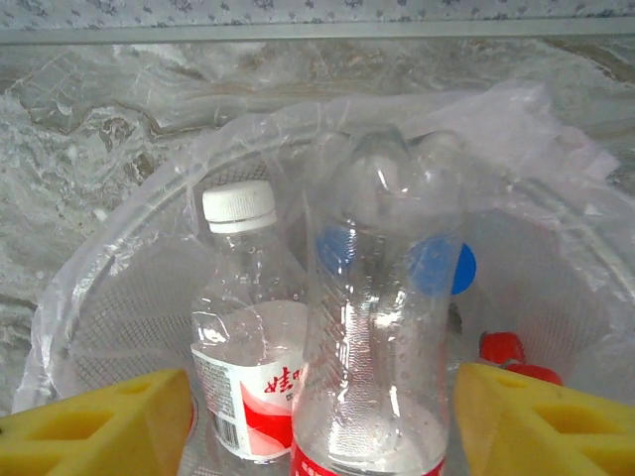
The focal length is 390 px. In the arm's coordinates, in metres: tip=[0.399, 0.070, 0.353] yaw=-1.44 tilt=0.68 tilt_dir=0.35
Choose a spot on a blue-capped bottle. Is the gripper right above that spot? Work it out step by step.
Blue-capped bottle: at (364, 346)
Where the gripper would land: (344, 366)
Offset right in the picture ≈ 0.008 m
Offset up in the picture ≈ 0.006 m
Picture right, in the arm's axes = (cos(yaw), sin(yaw)) = (cos(-1.44), sin(-1.44)) = (0.130, -0.991)
Picture up, in the arm's axes = (-sin(yaw), cos(yaw)) = (0.991, 0.130)
Move = offset right × picture right + offset up × picture up = 0.008 × (0.130, -0.991) + 0.006 × (0.991, 0.130) = (0.007, -0.007) m
New position = tip + move = (0.399, 0.070) + (0.007, -0.007) = (0.406, 0.063) m
Length of the move = √(0.007² + (-0.007)²) = 0.010 m
Lined up (within 0.02 m)? 0.010 < 0.02, so yes
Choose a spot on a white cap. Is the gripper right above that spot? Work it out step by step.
White cap: at (236, 207)
Where the gripper would land: (344, 366)
Offset right in the picture ≈ -0.047 m
Offset up in the picture ≈ 0.065 m
Picture right, in the arm's axes = (cos(yaw), sin(yaw)) = (cos(-1.44), sin(-1.44)) = (0.130, -0.991)
Picture up, in the arm's axes = (-sin(yaw), cos(yaw)) = (0.991, 0.130)
Move = offset right × picture right + offset up × picture up = -0.047 × (0.130, -0.991) + 0.065 × (0.991, 0.130) = (0.058, 0.055) m
New position = tip + move = (0.399, 0.070) + (0.058, 0.055) = (0.457, 0.125) m
Length of the move = √(0.058² + 0.055²) = 0.080 m
Lined up (within 0.02 m)? 0.080 ≥ 0.02, so no
